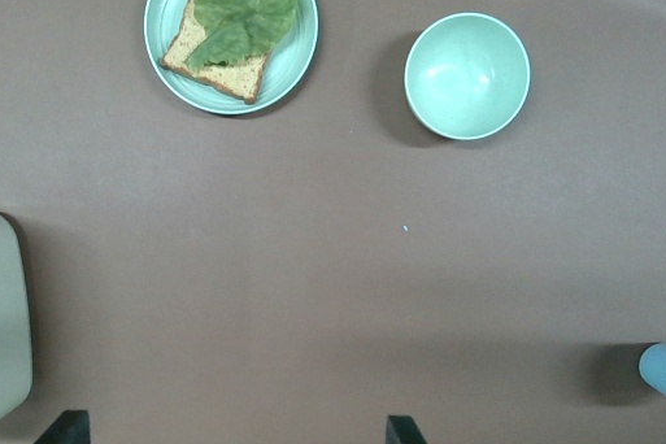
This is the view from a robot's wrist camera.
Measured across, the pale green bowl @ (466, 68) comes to 13.6 centimeters.
